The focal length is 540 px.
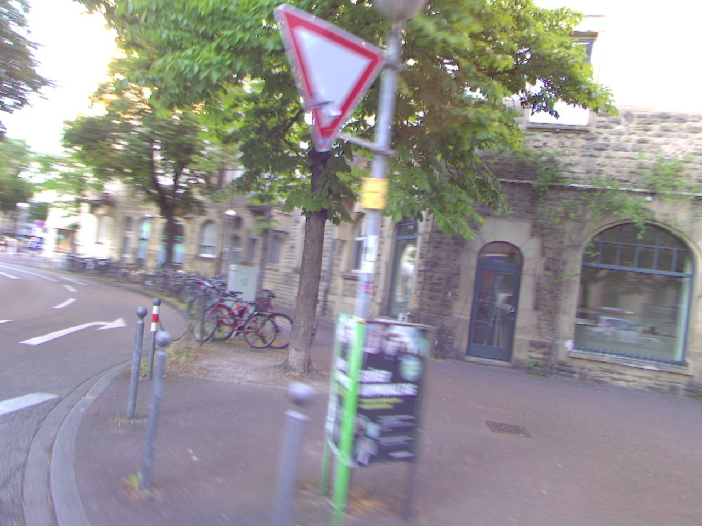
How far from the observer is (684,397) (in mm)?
11578

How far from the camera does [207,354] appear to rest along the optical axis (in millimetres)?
8709

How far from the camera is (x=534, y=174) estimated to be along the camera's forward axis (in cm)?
1233

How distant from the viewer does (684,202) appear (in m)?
11.7

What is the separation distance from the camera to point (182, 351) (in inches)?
331

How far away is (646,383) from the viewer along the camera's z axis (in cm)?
1179

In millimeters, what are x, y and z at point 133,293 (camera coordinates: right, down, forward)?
(-9310, 1255, 22470)

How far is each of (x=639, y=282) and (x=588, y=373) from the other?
237 inches

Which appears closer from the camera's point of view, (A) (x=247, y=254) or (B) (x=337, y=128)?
(B) (x=337, y=128)

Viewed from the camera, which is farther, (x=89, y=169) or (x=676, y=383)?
(x=89, y=169)

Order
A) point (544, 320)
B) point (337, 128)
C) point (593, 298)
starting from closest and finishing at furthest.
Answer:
1. point (337, 128)
2. point (544, 320)
3. point (593, 298)

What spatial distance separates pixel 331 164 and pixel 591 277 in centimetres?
1207

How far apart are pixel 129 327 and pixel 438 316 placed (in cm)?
690

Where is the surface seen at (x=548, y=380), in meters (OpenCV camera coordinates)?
(4.03, 2.34, 11.40)

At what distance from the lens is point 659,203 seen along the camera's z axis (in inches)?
470

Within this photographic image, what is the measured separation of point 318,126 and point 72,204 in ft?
117

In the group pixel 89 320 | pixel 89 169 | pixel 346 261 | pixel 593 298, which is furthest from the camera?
pixel 89 169

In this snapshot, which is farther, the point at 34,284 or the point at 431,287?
the point at 34,284

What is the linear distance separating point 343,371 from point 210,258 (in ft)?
73.9

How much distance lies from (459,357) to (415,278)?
2.14 meters

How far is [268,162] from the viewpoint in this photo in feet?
24.3

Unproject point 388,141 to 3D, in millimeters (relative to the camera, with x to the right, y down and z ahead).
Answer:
(245, -788, 3711)

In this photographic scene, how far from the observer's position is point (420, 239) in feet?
43.8
